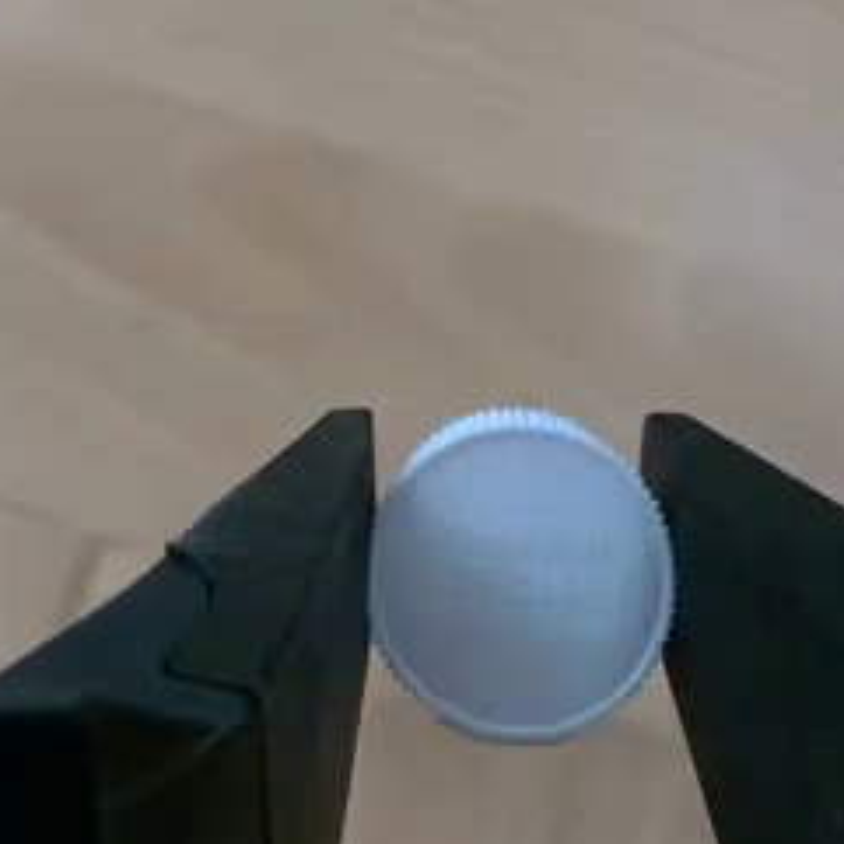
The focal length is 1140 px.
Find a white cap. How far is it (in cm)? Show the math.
Position in the image: (523, 555)
Edge pixels: (520, 411), (520, 740)
Span in pixels = 740 − 411 = 329 px
Real span ≈ 2.6 cm
Distance from the camera = focal length × real span ÷ span in pixels = 1140 × 2.6 ÷ 329 = 9.0 cm
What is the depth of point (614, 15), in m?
0.21
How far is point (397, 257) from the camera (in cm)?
19.6
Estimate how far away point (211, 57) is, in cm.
21.1
